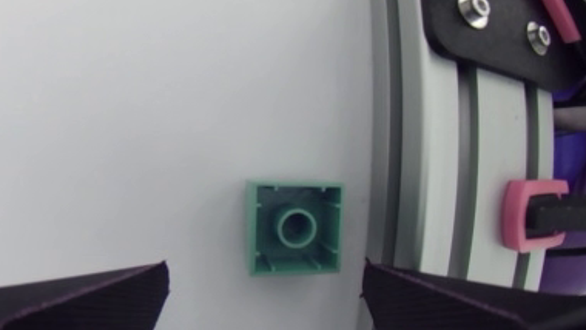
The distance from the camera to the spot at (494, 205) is 12 centimetres.
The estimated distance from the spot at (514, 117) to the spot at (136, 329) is 15 centimetres.
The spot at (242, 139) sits 13 centimetres from the camera.
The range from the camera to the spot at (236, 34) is 13 centimetres.
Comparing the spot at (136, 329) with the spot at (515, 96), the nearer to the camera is the spot at (136, 329).
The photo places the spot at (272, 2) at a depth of 13 centimetres.
